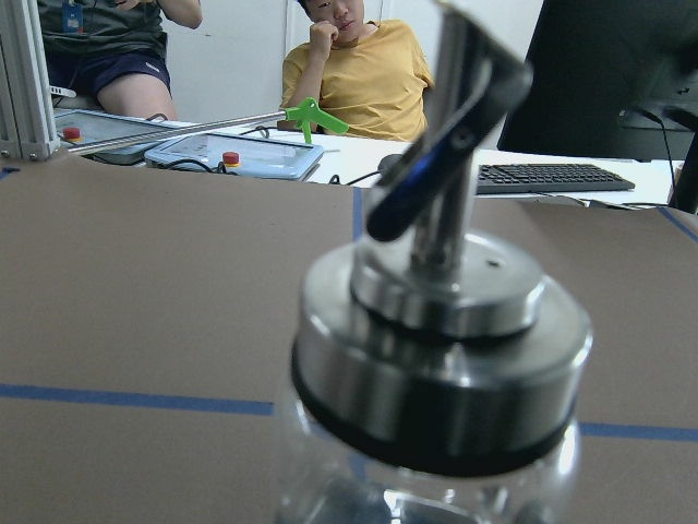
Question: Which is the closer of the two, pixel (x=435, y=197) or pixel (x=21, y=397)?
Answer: Comparing pixel (x=435, y=197) with pixel (x=21, y=397), the nearer to the camera is pixel (x=435, y=197).

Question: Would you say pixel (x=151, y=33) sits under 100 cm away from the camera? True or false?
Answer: False.

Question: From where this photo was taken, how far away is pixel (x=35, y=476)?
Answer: The estimated depth of pixel (x=35, y=476) from the camera is 23.3 cm.

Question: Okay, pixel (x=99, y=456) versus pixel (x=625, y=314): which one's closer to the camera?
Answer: Between pixel (x=99, y=456) and pixel (x=625, y=314), the one more in the foreground is pixel (x=99, y=456).

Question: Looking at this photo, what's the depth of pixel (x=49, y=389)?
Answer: In camera coordinates, pixel (x=49, y=389) has a depth of 28.4 cm.

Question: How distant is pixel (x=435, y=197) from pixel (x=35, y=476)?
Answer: The distance separating pixel (x=35, y=476) and pixel (x=435, y=197) is roughly 24.8 cm.

